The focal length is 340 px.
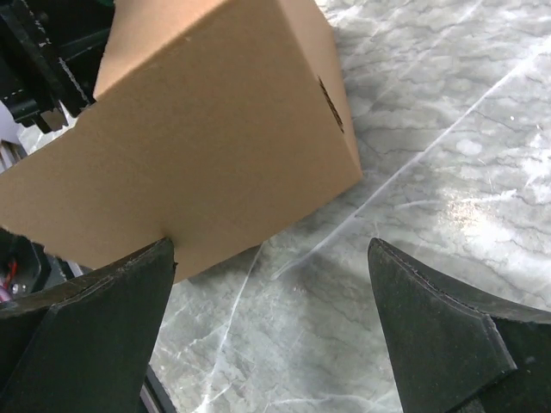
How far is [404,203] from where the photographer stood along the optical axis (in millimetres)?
154

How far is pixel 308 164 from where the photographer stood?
0.414 ft

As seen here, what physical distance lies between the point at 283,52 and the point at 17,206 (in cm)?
10.7

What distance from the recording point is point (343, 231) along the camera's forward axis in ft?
0.554

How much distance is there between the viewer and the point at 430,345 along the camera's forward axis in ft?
0.283

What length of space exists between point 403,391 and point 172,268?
0.327ft

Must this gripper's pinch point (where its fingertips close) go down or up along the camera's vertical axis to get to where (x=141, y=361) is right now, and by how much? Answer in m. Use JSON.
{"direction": "down", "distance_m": 0.036}

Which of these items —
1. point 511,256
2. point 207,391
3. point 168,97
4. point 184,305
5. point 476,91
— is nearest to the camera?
point 168,97

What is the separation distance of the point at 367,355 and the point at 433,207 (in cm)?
7.1

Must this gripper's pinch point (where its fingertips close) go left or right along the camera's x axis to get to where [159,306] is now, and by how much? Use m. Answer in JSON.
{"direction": "left", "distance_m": 0.042}

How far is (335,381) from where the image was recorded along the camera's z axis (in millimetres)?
153

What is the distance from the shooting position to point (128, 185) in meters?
0.119

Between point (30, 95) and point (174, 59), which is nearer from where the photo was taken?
point (174, 59)

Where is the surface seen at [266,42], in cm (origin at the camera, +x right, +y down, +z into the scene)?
(-0.4, -4.2, 8.7)

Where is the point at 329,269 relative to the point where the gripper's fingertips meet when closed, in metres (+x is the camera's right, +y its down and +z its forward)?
(0.029, 0.014, 0.019)

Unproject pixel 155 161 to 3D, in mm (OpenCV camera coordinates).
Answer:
(-42, -15, 113)

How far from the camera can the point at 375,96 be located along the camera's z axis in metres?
0.177

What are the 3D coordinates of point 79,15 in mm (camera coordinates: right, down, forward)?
(-88, -82, 145)

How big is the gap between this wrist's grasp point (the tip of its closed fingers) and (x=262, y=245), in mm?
48

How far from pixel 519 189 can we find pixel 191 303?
189mm

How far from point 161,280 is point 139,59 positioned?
3.23 inches

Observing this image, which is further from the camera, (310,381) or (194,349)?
(194,349)

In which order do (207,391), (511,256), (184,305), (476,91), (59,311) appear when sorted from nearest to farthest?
(59,311), (511,256), (476,91), (207,391), (184,305)

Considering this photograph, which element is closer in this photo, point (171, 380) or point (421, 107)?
point (421, 107)

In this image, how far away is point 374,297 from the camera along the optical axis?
0.152 meters

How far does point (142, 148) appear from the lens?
108 mm

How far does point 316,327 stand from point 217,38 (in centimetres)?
13.4
